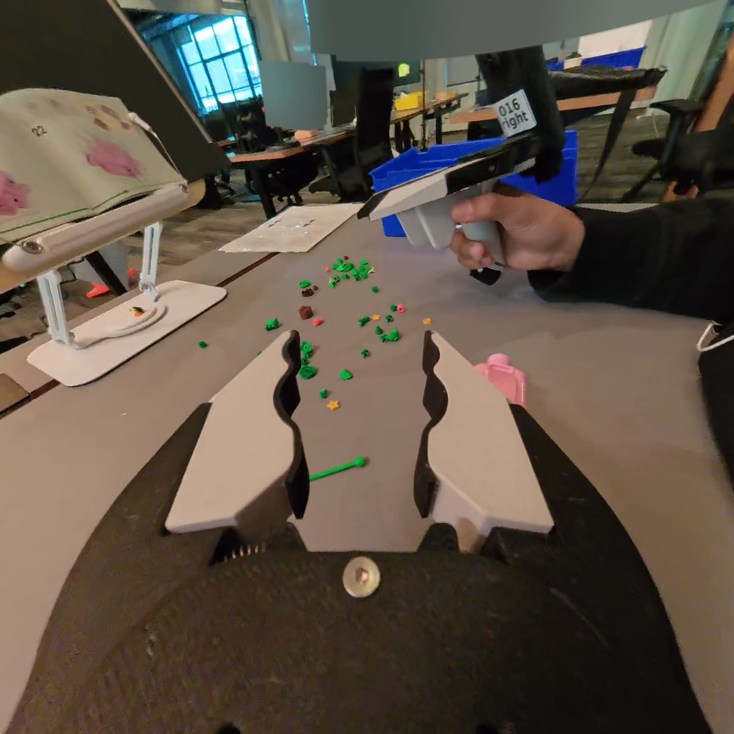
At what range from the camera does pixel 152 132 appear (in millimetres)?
383

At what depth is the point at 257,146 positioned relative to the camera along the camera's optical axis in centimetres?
215.6

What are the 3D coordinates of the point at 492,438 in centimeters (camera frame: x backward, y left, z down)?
(-8.1, -3.3, 1.9)

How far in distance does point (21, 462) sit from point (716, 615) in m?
0.478

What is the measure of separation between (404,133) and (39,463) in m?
4.559

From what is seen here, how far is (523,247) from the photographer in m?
0.291

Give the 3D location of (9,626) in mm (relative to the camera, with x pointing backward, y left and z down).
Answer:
(-175, 203, 147)

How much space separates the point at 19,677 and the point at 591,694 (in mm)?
264

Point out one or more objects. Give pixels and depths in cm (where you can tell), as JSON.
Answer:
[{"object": "blue plastic bin", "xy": [556, 186]}, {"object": "smooth grey tabletop", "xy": [566, 382], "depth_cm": 24.8}, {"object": "thin green ridged rod", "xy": [337, 468], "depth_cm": 21.6}]

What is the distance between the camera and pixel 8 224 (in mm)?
251

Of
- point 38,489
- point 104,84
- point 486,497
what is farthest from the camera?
point 104,84

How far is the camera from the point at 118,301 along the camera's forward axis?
0.508 m

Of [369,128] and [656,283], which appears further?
[369,128]

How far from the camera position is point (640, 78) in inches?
42.98

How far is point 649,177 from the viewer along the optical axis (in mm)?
2093

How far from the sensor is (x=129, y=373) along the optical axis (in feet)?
1.137

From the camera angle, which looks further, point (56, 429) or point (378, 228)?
point (378, 228)

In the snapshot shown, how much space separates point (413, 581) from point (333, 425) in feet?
0.671
